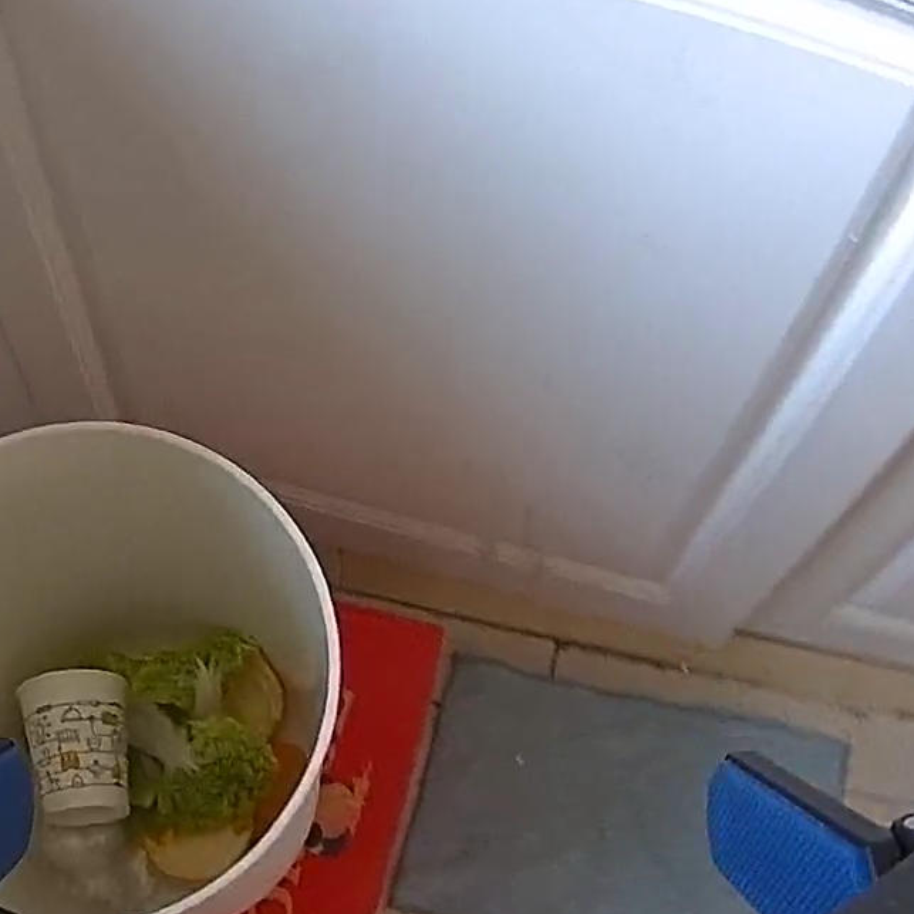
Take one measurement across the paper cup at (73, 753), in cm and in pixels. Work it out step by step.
Physical size ≈ 9.5 cm
Opposite edges: (71, 668), (75, 825)
Size in pixels = √((75 - 71)² + (825 - 668)²) = 157 px
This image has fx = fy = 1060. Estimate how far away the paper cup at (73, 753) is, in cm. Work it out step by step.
Depth = focal length × physical size / size in pixels = 1060 × 9.5 / 157 = 64.1 cm
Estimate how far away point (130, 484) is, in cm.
52.2
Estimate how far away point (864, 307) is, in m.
0.467
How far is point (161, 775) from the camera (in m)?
0.648
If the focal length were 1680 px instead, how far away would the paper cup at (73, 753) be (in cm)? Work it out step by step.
Depth = focal length × physical size / size in pixels = 1680 × 9.5 / 157 = 101.7 cm
